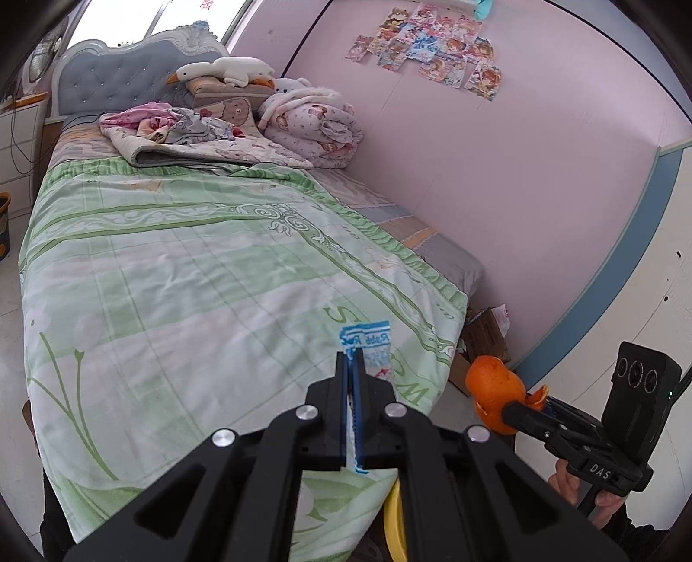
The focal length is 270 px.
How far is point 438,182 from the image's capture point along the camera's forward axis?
1525 millimetres

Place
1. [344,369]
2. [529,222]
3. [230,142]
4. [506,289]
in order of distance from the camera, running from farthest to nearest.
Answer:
[506,289] > [529,222] > [230,142] > [344,369]

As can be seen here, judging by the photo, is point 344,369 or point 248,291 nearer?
point 344,369

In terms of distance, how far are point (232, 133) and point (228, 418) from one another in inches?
54.28

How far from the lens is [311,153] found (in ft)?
4.594

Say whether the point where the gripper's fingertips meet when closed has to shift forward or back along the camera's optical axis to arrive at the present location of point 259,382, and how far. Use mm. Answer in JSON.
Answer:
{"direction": "forward", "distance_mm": 144}

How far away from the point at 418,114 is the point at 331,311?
167.1cm

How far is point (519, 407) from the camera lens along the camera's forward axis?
0.143 meters

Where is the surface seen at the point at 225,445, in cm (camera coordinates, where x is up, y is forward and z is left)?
(-4.3, 6.2, 3.5)

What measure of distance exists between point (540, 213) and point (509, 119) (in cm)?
62.4

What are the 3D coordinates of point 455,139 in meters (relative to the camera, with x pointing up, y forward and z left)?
(0.987, 1.377, -0.693)

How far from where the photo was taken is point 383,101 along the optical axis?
1.529 m

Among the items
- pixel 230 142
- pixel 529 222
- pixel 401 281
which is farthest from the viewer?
pixel 529 222

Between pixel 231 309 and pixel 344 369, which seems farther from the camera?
pixel 231 309

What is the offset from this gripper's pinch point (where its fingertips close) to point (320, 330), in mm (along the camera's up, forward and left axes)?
(-19, 266, 39)

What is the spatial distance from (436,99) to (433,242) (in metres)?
1.041

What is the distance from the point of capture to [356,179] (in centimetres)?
182.3

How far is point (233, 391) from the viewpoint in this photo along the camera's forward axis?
0.816 ft

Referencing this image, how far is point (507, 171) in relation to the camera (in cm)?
127.3

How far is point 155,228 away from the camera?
0.381 m

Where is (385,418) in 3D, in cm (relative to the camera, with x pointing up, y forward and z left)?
(-3.9, 7.7, -1.2)

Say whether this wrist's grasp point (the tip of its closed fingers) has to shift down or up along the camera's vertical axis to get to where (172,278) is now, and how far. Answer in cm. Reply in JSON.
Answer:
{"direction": "up", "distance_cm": 5.9}

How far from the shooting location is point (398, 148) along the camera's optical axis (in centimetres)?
159.2

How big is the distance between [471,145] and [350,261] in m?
1.342

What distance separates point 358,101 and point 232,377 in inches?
81.49

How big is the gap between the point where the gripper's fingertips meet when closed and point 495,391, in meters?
0.112
